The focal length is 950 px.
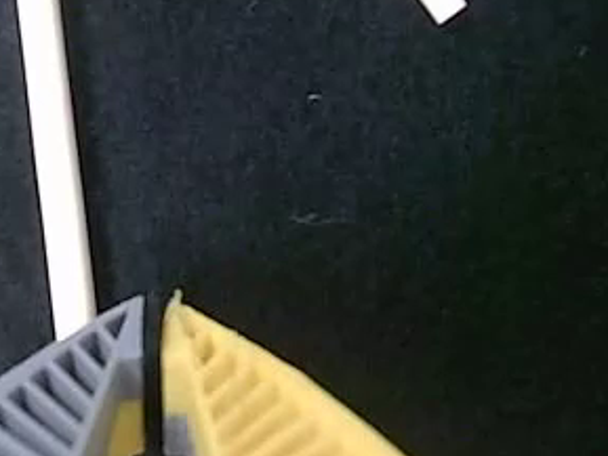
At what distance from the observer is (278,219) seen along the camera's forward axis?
0.464ft

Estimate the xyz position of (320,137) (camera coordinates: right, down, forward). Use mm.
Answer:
(2, -13, 141)

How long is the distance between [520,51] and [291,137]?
0.115 ft

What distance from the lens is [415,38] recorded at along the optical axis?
141mm

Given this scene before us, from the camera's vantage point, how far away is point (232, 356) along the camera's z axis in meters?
0.116

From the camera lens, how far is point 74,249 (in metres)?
0.140

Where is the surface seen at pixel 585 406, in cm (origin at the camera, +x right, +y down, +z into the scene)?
(3.9, 2.5, 14.3)

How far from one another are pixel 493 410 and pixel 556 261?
0.023 m

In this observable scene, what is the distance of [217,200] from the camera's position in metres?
0.141

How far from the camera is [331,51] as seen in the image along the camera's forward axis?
14.1 cm

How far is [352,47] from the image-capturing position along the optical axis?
14.1 centimetres

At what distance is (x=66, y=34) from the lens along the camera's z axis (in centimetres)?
14.0

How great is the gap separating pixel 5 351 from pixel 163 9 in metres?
0.057

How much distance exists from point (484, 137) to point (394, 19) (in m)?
0.022

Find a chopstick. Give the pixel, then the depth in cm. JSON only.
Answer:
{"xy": [34, 43], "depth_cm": 13.8}
